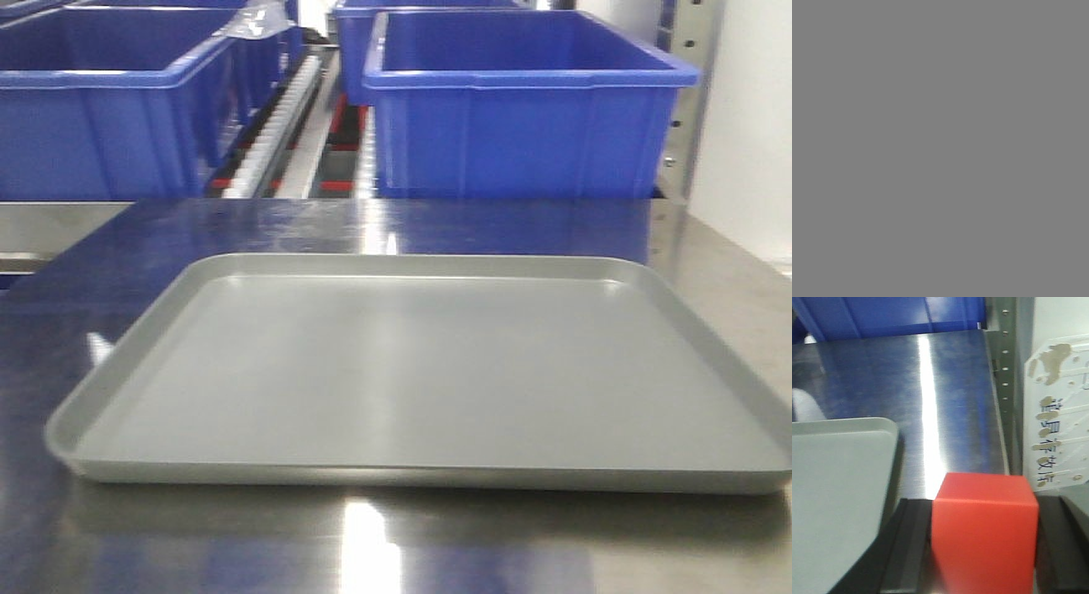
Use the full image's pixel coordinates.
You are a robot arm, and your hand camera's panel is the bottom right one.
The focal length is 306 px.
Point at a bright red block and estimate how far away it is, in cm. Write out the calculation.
Position in the image: (984, 529)
Opposite edges: (931, 533), (1037, 533)
Span in pixels = 1037 - 931 = 106 px
True span ~ 3.3 cm
Distance from the camera = focal length * true span / span in pixels = 306 * 3.3 / 106 = 9.5 cm
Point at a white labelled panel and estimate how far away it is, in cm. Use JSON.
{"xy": [1075, 408], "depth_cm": 94.8}
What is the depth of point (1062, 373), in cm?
86.2
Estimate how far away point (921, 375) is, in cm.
48.4
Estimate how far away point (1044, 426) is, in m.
0.986
